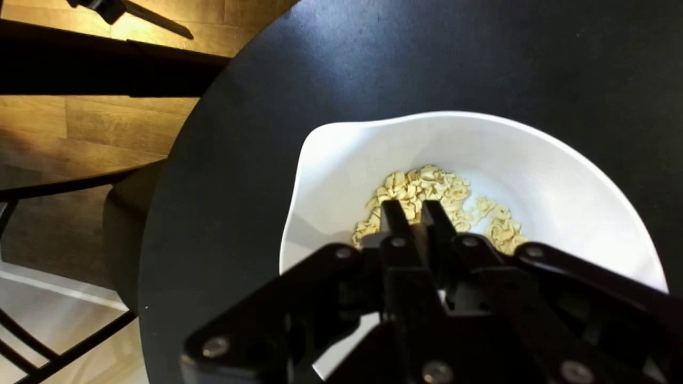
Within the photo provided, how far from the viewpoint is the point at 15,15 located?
5.274 ft

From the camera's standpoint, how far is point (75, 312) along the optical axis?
1.738 meters

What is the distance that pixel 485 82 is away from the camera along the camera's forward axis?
16.56 inches

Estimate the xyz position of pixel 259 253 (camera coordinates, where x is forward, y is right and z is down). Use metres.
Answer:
(0.541, -0.117, 0.084)

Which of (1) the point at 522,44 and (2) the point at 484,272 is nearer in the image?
(2) the point at 484,272

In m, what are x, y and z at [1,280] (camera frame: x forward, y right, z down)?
(1.894, -1.655, 0.429)

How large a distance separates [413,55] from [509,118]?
4.91 inches

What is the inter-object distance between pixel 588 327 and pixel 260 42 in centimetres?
46.9

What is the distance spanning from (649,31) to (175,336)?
71.2 centimetres

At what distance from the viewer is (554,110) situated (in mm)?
406

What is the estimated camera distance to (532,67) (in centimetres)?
40.6

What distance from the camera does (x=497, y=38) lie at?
41.1cm

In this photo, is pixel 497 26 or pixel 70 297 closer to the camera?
pixel 497 26

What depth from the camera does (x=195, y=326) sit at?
0.596 meters

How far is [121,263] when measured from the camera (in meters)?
1.063

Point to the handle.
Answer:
(420, 240)

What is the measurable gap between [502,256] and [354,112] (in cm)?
36.4

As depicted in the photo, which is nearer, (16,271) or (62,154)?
(62,154)
